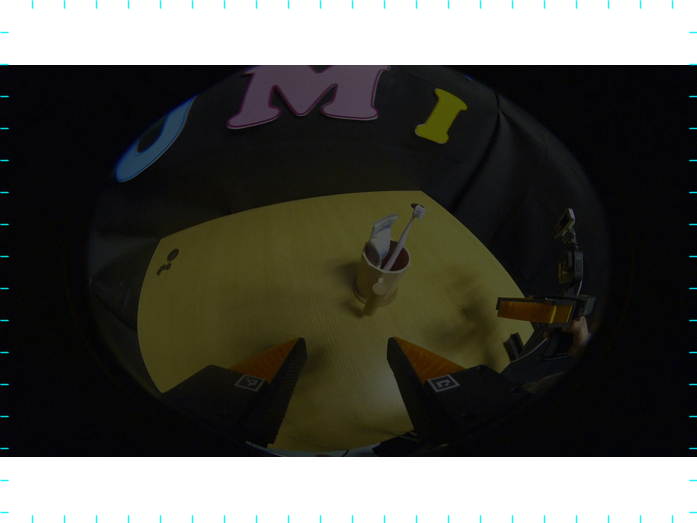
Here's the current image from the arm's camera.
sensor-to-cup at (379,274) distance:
0.249 m
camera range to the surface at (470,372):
0.061 m
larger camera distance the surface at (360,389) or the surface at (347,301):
the surface at (347,301)
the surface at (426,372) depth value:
0.080 m
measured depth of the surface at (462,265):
0.415 m
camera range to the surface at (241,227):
0.439 m
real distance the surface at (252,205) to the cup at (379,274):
0.470 m
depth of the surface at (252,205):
0.464 m
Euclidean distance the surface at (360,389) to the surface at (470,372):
0.231 m
